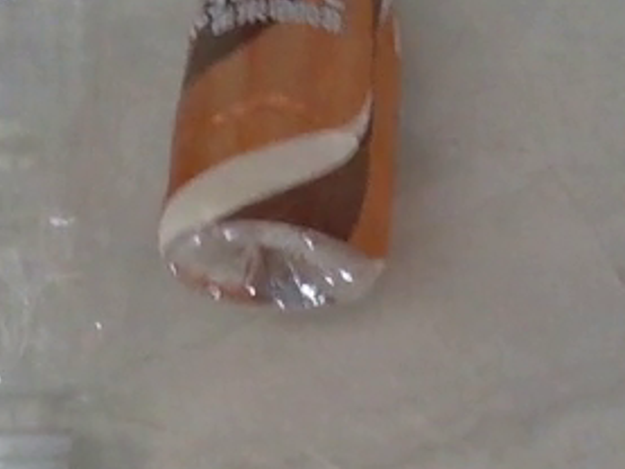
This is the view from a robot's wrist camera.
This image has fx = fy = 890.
The distance from the camera to the surface at (486, 361) is 23.7 cm.
Relative to the camera, the surface at (344, 314) sits at a depth of 25.4 cm.
The camera sees the surface at (504, 37) at a depth of 26.5 cm.
Judging by eye, the surface at (57, 195) is 29.7 cm from the camera.
Judging by eye, the surface at (423, 323) is 24.6 cm from the camera.
